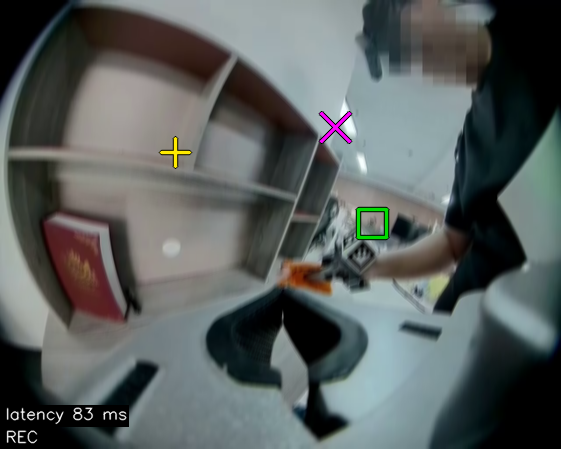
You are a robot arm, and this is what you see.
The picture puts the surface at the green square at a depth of 3.264 m.
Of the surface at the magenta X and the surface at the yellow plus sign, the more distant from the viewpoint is the surface at the magenta X.
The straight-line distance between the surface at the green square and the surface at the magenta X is 3.507 m.
